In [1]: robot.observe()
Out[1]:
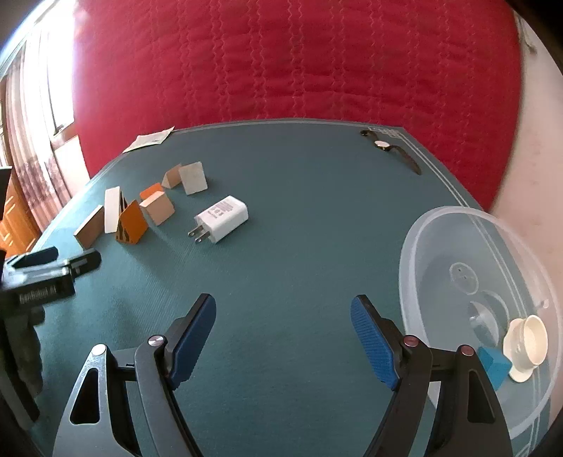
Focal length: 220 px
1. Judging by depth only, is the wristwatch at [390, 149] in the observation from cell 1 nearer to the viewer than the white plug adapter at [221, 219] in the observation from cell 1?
Nope
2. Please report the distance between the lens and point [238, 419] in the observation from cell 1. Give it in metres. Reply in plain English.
The estimated depth of point [238, 419] in the observation from cell 1 from the camera is 0.093 meters.
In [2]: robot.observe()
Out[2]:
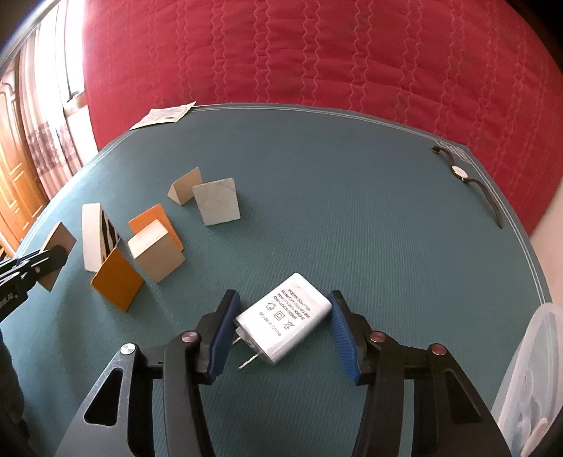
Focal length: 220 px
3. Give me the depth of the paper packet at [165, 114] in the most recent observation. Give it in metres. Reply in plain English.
The paper packet at [165, 114] in the most recent observation appears at a camera distance of 0.373 meters.
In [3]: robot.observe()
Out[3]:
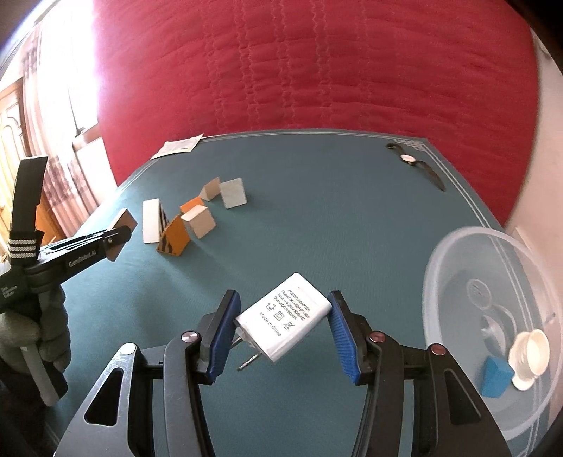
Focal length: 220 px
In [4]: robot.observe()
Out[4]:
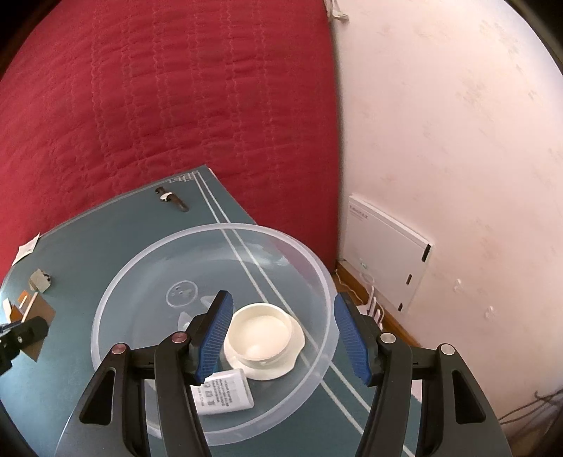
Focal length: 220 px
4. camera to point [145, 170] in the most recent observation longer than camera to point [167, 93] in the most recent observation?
Yep
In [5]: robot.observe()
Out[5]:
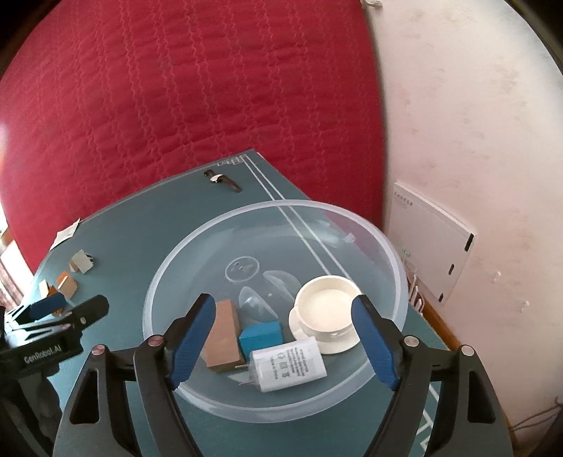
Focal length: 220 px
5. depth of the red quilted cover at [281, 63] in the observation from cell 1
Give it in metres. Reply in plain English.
Relative to the camera, the red quilted cover at [281, 63] in the observation from cell 1 sits at a depth of 0.410 meters.
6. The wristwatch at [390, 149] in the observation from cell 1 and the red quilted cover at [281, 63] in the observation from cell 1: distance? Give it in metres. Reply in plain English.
The wristwatch at [390, 149] in the observation from cell 1 and the red quilted cover at [281, 63] in the observation from cell 1 are 0.341 meters apart.
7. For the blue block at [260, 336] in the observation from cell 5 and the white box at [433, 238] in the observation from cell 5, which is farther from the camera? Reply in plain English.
Of the blue block at [260, 336] in the observation from cell 5 and the white box at [433, 238] in the observation from cell 5, the one farther from the camera is the white box.
